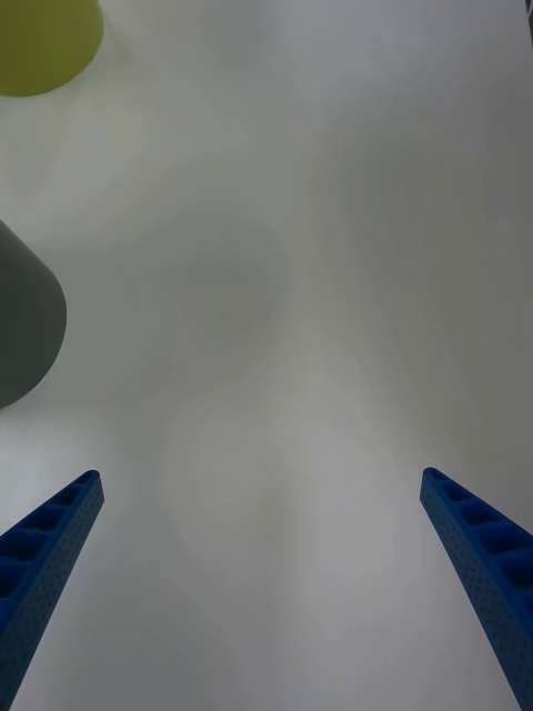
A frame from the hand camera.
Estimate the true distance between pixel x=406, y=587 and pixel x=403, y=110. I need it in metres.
They're about 0.407 metres apart.
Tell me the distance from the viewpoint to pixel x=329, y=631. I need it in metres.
It's 0.312 metres away.
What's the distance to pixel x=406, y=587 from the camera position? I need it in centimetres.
I'd say 31.4 centimetres.
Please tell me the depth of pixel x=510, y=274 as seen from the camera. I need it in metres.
Depth: 0.361 metres.
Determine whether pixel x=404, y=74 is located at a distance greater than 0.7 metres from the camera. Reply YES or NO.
NO
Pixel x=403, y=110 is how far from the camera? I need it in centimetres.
It's about 40.3 centimetres away.
